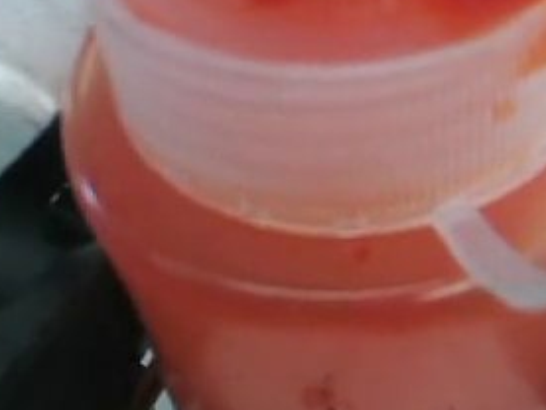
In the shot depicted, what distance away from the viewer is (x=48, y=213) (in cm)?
15.0

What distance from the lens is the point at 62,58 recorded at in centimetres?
11.8

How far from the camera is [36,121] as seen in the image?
0.380 feet

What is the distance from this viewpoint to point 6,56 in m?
0.11

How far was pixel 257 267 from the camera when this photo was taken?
0.09 m

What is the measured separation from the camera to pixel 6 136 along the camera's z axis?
11.7 centimetres

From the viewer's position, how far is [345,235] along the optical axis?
0.09 m

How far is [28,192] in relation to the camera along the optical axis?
149 mm
